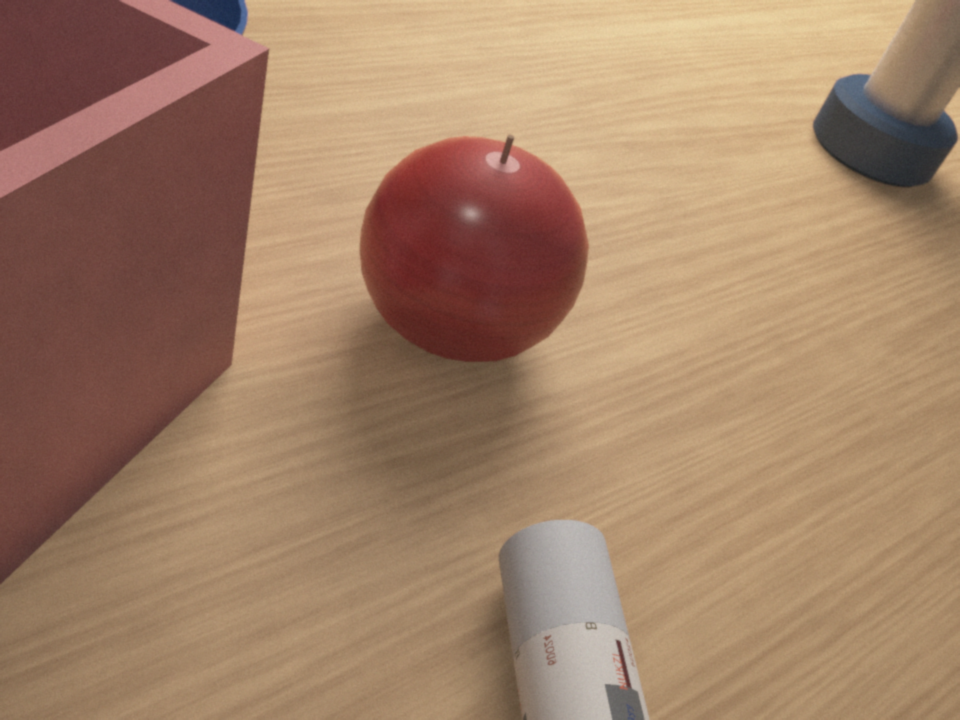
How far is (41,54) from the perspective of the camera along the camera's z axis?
268 mm

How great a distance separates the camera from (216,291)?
29.0 cm

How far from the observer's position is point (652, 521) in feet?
1.078

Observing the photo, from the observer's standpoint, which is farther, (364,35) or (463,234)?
(364,35)

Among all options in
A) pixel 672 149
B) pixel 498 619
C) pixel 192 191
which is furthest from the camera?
pixel 672 149

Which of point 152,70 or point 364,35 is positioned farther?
point 364,35

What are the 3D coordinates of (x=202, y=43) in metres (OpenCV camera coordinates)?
(-0.072, -0.082, 0.244)

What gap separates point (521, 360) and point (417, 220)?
8.4 cm

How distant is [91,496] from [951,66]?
505 millimetres

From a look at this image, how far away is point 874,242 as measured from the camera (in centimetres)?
51.7

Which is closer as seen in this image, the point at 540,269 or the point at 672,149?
the point at 540,269

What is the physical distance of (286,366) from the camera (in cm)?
33.5

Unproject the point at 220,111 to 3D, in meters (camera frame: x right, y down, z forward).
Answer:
(-0.067, -0.064, 0.241)

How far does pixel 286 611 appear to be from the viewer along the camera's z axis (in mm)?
268

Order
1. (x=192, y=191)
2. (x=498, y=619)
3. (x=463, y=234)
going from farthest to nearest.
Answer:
(x=463, y=234) > (x=498, y=619) > (x=192, y=191)

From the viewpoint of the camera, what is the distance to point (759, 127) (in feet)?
1.918

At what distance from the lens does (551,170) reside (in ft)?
1.104

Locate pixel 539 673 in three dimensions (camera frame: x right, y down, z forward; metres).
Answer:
(0.016, 0.082, 0.246)

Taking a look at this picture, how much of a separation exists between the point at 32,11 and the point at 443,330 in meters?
0.154

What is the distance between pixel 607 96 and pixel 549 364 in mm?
249

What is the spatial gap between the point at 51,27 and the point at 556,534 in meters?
0.201

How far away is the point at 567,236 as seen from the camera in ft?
1.056

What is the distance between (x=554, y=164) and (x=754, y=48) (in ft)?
0.916
